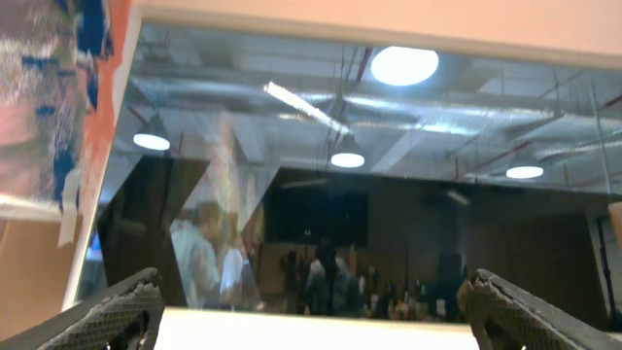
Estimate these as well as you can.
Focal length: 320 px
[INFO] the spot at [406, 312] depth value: 898 millimetres.
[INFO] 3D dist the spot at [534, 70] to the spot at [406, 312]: 861 millimetres.
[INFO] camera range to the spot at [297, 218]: 942 millimetres.
